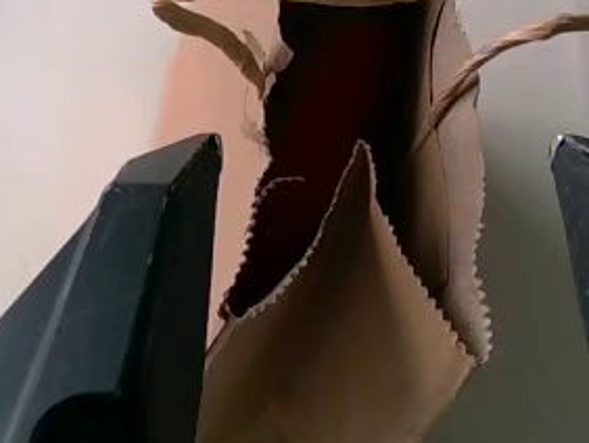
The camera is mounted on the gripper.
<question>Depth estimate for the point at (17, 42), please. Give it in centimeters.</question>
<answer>It's roughly 33.5 cm from the lens.</answer>
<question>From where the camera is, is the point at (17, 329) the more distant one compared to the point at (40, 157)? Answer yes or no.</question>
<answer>No.</answer>
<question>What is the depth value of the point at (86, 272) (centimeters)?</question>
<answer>7.0 cm.</answer>
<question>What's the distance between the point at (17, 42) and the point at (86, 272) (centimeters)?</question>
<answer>Around 29.2 cm, point to point.</answer>
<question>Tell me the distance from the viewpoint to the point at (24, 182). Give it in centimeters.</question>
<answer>The camera is 29.4 cm from the point at (24, 182).</answer>
